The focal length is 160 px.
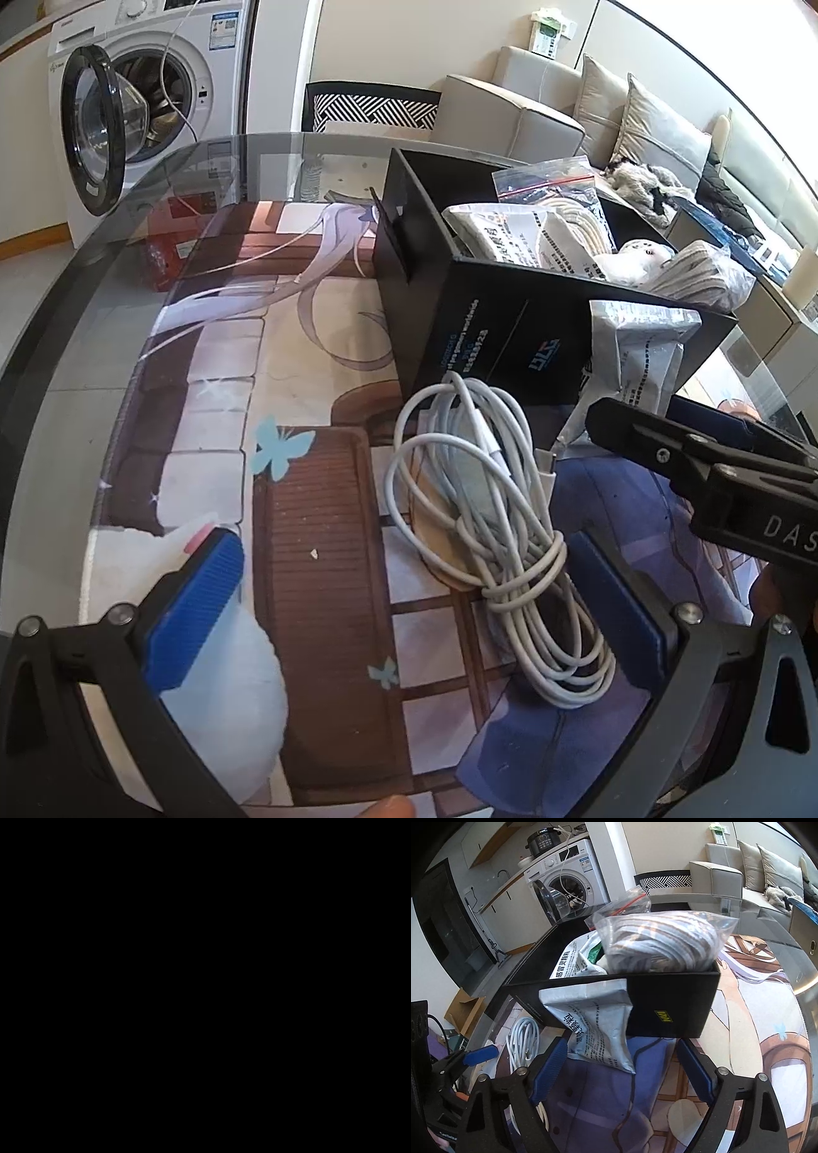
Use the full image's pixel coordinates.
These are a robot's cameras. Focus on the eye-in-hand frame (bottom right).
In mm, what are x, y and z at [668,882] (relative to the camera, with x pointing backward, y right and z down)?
(-1122, 442, -1095)

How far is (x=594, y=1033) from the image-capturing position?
0.383 feet

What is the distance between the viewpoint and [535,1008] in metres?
0.139

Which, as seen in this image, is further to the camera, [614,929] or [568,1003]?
[568,1003]

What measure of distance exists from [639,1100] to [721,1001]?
4.75 inches

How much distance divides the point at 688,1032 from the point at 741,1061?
0.057 metres

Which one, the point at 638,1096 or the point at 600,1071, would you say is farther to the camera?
the point at 600,1071

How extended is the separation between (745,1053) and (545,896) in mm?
1010

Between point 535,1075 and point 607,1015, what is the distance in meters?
0.058

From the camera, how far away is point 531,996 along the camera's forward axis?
121 mm

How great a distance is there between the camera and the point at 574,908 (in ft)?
3.363

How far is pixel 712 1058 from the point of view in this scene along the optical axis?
0.347 feet

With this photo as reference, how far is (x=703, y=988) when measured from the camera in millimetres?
75

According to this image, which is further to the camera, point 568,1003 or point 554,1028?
point 554,1028

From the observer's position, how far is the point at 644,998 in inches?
3.59

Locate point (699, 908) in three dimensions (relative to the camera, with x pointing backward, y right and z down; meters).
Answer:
(-0.364, 0.230, -0.267)

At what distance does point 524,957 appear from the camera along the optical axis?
146mm

